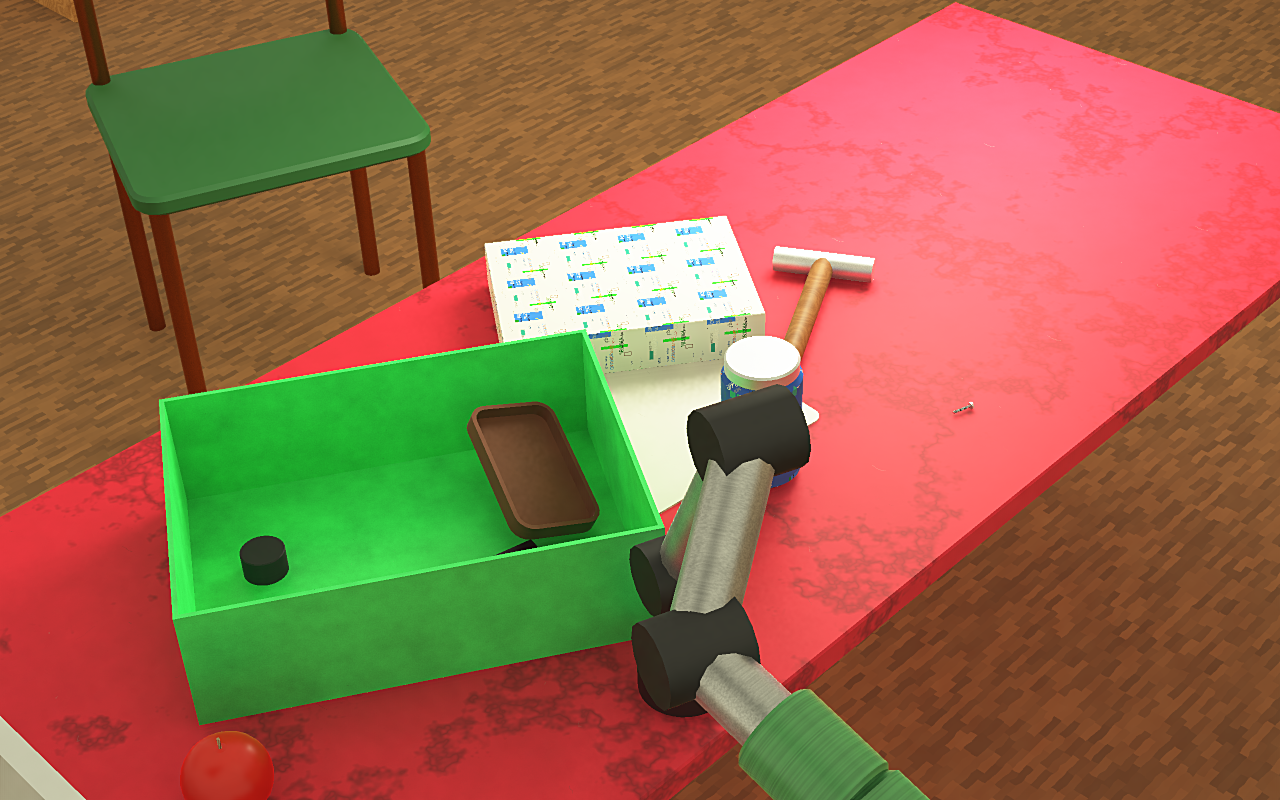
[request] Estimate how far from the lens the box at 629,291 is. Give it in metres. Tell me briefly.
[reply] 1.92 metres or so.
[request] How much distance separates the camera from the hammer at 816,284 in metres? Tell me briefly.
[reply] Roughly 1.97 metres from the viewpoint.
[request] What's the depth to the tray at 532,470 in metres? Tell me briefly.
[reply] Approximately 1.70 metres.
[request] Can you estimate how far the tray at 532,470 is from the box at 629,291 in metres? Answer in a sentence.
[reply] That's roughly 0.30 metres.
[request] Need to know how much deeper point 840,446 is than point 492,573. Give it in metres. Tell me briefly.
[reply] Roughly 0.29 metres farther from the camera.
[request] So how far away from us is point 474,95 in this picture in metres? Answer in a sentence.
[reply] The depth is 3.75 metres.
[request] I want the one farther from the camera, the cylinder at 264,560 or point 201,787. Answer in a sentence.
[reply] The cylinder at 264,560 is further away.
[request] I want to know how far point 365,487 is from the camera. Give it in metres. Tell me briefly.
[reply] Maybe 1.75 metres.
